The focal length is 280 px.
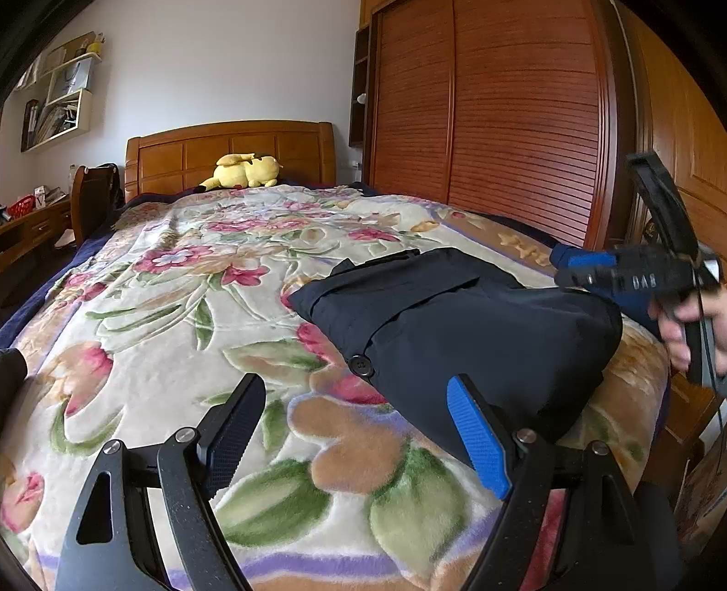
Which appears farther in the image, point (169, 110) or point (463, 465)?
point (169, 110)

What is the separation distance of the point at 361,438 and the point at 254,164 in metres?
1.482

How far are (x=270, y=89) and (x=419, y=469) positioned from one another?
205.6cm

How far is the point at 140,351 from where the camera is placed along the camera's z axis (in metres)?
0.260

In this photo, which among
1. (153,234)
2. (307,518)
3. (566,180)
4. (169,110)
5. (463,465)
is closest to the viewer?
(307,518)

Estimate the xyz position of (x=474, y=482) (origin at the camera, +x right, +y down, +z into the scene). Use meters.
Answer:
(0.080, 0.131, 0.158)

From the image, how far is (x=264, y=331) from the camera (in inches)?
13.14

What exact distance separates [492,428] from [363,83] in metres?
2.137

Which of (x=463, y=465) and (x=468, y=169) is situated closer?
(x=463, y=465)

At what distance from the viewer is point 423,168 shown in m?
1.214

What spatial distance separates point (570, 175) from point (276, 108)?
172.0cm

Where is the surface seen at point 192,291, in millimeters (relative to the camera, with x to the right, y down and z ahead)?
(-283, -9, 409)

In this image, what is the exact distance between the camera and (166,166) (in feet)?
4.060

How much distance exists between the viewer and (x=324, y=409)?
0.229 meters

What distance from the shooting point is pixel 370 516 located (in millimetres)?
137

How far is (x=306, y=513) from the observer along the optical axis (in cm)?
13.7

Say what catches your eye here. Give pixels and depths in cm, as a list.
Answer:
- wooden headboard (225, 149): 139.4 cm

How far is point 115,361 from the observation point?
0.771 ft
